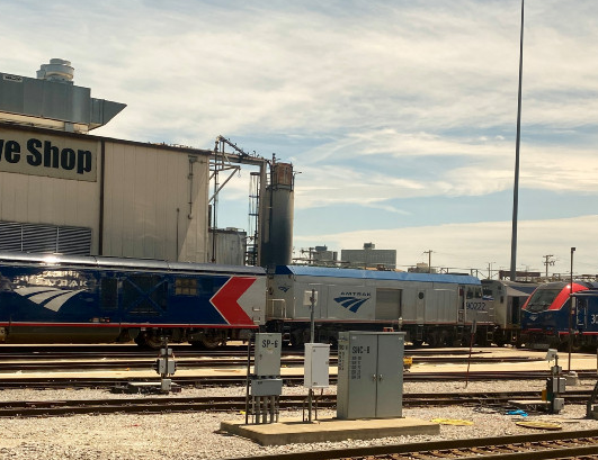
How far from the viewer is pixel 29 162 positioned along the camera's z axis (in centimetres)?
4194

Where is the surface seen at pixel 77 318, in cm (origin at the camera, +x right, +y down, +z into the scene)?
(-868, 349, 3153)

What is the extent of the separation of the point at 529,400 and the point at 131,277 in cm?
1751

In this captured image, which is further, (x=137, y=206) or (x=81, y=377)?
(x=137, y=206)

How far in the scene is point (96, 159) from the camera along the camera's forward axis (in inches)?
1730

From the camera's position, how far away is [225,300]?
35483 mm

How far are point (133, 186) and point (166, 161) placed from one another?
98.9 inches

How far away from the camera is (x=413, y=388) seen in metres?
23.6

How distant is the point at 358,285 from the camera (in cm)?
3983

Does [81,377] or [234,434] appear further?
[81,377]

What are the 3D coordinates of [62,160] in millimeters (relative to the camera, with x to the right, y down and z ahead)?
(-12379, -3607, 42884)

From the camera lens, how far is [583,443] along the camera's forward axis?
49.9 ft

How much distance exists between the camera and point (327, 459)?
41.9ft

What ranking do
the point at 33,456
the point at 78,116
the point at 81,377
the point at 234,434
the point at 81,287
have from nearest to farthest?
the point at 33,456 → the point at 234,434 → the point at 81,377 → the point at 81,287 → the point at 78,116

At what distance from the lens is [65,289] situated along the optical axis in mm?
31297

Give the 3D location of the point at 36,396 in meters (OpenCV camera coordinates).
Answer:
(-6.28, 3.99, 19.11)

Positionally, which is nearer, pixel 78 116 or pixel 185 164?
pixel 185 164

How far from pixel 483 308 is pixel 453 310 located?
3.03 meters

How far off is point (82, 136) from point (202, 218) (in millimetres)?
8350

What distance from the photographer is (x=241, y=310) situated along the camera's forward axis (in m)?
35.9

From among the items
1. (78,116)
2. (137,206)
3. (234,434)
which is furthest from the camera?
(78,116)

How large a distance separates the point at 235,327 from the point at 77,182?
13.5 meters

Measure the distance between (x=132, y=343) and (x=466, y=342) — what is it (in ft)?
62.0
